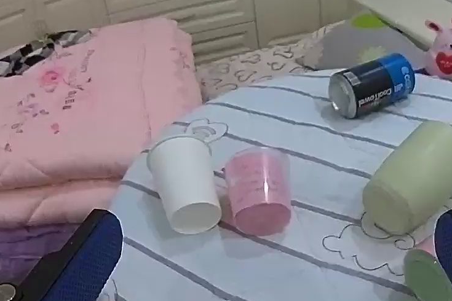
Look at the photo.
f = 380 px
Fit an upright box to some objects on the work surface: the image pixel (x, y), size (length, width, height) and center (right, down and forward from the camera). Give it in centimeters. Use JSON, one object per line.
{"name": "pink plastic cup", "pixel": [257, 179], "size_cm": [6.3, 6.1, 5.4], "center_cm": [3.4, 4.5, 36.7]}
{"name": "white paper cup", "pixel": [181, 166], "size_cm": [7.6, 6.2, 6.3], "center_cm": [-4.0, 4.1, 38.5]}

